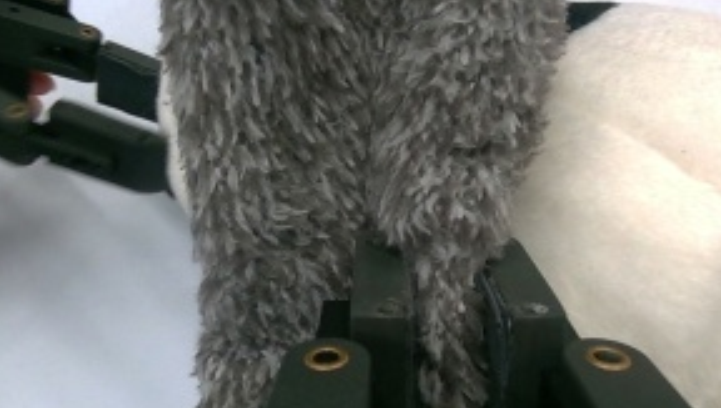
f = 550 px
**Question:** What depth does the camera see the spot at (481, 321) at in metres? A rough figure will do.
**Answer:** 0.08

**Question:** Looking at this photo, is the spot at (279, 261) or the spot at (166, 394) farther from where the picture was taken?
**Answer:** spot at (166, 394)

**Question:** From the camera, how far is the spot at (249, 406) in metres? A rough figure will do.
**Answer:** 0.10

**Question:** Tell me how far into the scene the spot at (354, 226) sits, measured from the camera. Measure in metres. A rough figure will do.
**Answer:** 0.10

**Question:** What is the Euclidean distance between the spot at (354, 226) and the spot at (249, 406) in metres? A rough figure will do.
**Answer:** 0.04

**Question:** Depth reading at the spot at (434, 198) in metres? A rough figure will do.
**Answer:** 0.09

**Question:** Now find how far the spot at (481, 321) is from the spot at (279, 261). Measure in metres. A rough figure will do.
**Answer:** 0.04

